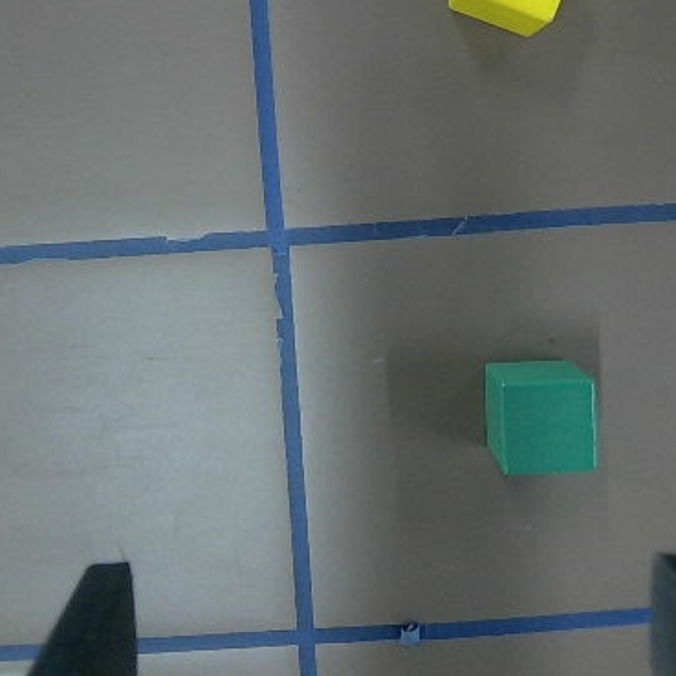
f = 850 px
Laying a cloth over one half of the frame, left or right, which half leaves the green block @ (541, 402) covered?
right

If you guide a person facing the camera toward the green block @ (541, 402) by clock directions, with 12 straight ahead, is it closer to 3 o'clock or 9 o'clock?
9 o'clock

